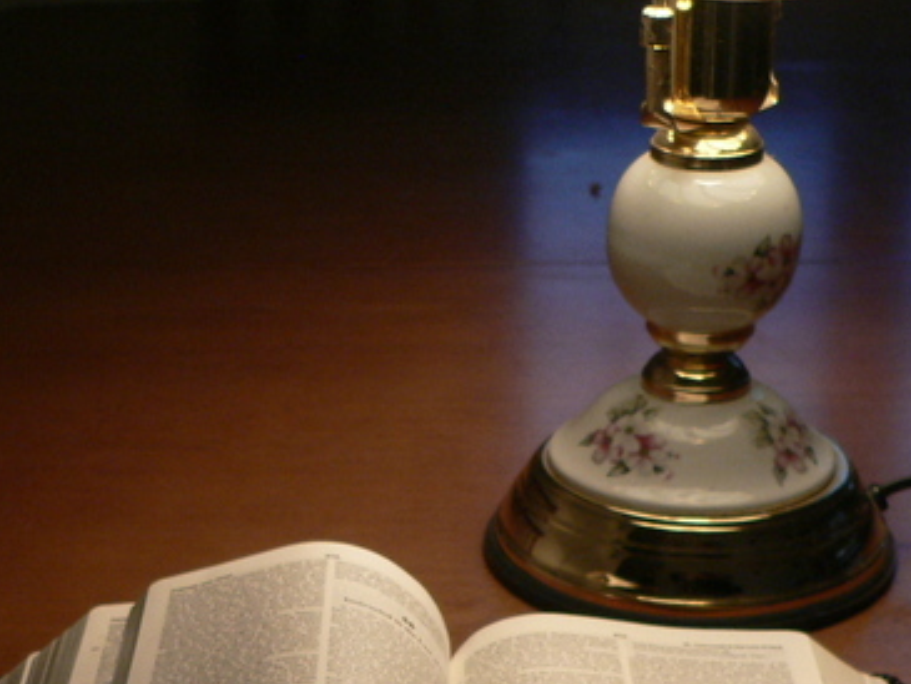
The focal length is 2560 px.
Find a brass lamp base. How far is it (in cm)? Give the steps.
Position in the image: (692, 555)
Opposite edges: (487, 545), (892, 565)
Apparent size = √((892 - 487)² + (565 - 545)²) = 405 px
True size ≈ 13.6 cm
Depth = focal length × true size / apparent size = 2560 × 13.6 / 405 = 86.0 cm
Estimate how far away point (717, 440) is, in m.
0.862
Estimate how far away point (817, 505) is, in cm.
86.7
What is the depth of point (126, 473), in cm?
98.2
